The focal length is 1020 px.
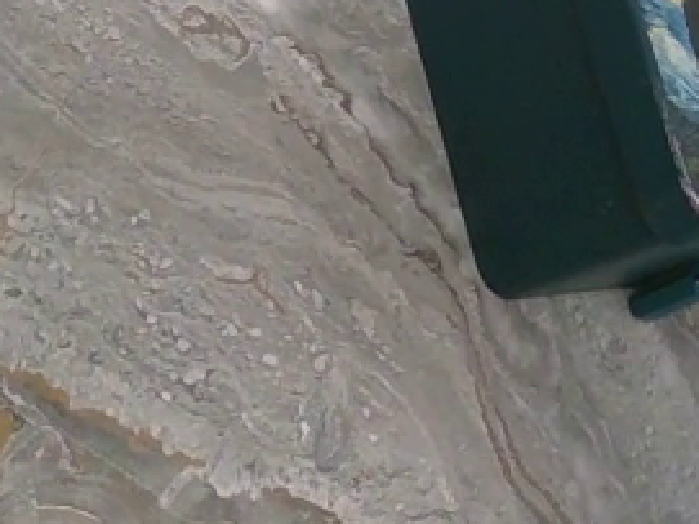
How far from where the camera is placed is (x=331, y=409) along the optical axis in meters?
0.258

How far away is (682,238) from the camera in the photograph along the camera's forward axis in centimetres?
25.8

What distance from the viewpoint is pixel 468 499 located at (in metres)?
0.278

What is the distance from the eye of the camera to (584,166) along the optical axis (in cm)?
27.6

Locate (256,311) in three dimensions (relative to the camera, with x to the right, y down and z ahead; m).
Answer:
(-0.023, 0.012, 0.252)

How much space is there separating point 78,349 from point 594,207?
14.0cm

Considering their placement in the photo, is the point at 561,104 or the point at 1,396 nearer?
the point at 1,396

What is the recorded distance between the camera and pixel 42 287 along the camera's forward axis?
21.8cm

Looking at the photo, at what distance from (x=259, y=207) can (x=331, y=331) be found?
0.122ft

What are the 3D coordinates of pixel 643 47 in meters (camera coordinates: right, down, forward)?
(0.074, -0.054, 0.262)

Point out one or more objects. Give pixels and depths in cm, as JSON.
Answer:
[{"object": "tiny teal padlock", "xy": [682, 295], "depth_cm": 33.9}, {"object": "starry-night box", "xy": [682, 40], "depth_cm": 27.3}]

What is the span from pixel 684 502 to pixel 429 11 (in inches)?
7.17

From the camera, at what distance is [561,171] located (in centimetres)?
28.2

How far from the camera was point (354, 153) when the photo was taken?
11.46 inches

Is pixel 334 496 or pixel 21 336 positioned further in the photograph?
pixel 334 496

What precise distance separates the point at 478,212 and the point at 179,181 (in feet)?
0.327

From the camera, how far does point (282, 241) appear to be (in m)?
0.265

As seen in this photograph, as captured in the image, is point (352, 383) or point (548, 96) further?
point (548, 96)
